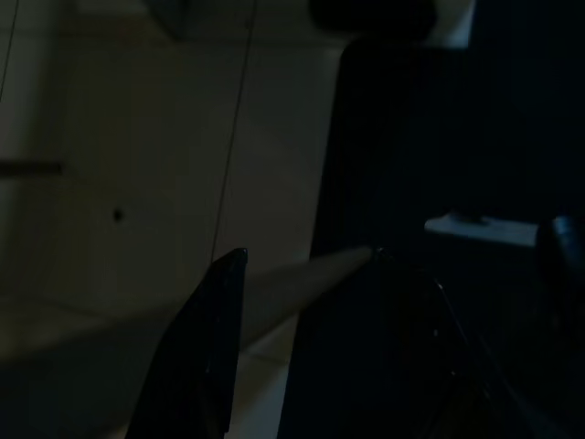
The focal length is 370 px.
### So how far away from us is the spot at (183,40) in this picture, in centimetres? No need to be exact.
76 cm

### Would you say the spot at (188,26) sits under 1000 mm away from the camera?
yep

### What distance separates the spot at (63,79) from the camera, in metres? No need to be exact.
0.79 m

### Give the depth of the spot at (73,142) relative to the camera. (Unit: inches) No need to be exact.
31 in

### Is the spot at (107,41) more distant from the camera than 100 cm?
nope

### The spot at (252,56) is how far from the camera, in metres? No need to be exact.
0.71 m

